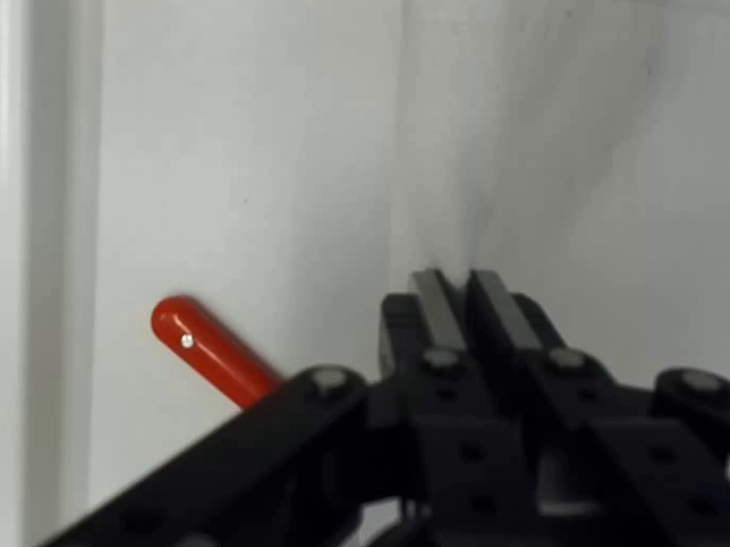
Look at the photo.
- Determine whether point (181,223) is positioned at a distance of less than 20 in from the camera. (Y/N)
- Y
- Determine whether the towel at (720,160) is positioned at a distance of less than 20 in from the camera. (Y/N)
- Y
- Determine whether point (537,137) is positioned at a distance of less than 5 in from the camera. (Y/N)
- N
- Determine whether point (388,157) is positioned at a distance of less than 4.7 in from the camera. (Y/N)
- N
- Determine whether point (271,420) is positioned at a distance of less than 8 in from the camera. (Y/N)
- Y
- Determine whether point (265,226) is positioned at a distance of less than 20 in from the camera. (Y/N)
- Y
